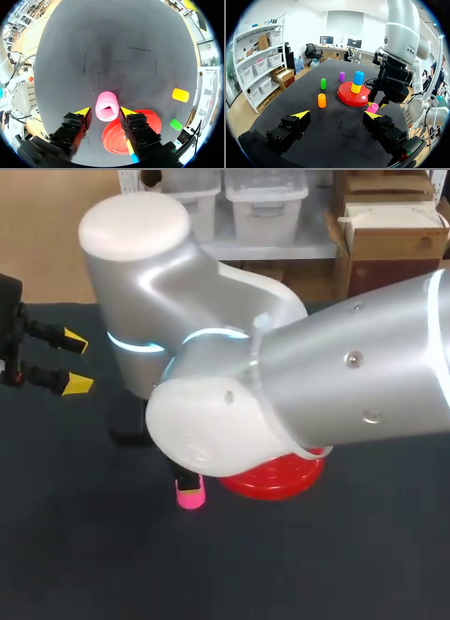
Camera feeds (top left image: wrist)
What's the camera depth reading for the surface at column 132, row 53?
Approx. 137 mm.
i need the depth for the surface at column 87, row 22
Approx. 131 mm.
What's the depth of the surface at column 160, row 101 in this frame?
Approx. 146 mm.
depth from camera for the surface at column 138, row 22
Approx. 127 mm.
What distance is the surface at column 104, row 131 from the camera at?
Approx. 151 mm.
How far away from the viewer does the surface at column 160, row 76 sit?
Approx. 140 mm.
